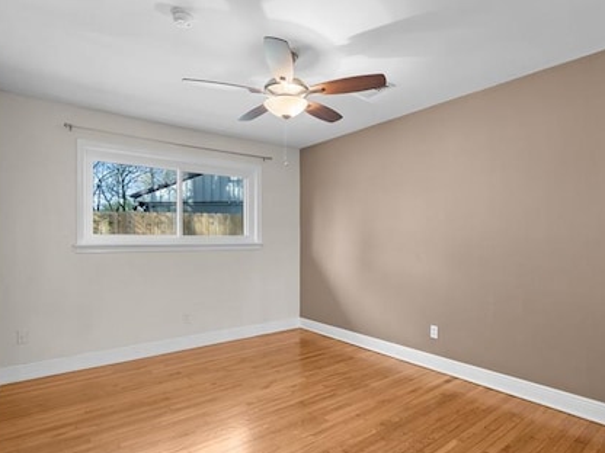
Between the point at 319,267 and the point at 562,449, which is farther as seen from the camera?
the point at 319,267

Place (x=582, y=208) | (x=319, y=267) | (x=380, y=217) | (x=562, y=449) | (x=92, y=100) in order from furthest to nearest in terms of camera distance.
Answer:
(x=319, y=267)
(x=380, y=217)
(x=92, y=100)
(x=582, y=208)
(x=562, y=449)

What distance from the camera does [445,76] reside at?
9.38ft

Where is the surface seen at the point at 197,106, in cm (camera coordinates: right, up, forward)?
(-95, 108, 348)

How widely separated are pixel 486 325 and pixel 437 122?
1.83 m

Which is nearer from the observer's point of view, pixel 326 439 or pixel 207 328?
pixel 326 439

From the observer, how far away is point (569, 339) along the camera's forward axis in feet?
8.44

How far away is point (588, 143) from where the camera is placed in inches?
99.3

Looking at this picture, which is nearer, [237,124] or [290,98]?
[290,98]

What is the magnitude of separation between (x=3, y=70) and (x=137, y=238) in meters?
1.71

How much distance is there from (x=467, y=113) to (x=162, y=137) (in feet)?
9.65

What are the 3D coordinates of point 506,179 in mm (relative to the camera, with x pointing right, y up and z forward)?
(1602, 366, 2947)

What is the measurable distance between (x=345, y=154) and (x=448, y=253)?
172 centimetres

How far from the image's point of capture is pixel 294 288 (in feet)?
16.3

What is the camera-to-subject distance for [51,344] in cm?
330

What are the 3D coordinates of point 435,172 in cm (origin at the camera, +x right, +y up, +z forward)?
(123, 50, 348)

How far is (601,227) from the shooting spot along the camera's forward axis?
245 cm

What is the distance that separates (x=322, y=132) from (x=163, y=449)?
3331 mm

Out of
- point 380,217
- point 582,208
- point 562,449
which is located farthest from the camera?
point 380,217

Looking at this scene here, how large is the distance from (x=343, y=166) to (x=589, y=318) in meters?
2.76

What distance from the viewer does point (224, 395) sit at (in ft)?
9.39

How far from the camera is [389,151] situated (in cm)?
392

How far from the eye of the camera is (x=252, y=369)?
11.2 ft
